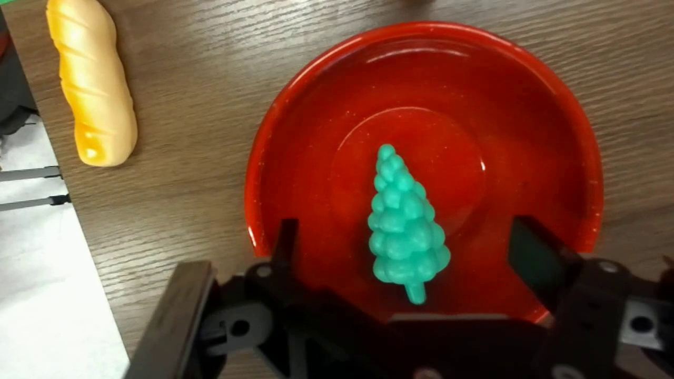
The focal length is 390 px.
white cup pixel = White cup not found.
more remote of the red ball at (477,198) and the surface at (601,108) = Not in this picture.
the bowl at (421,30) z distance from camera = 16.7 centimeters.
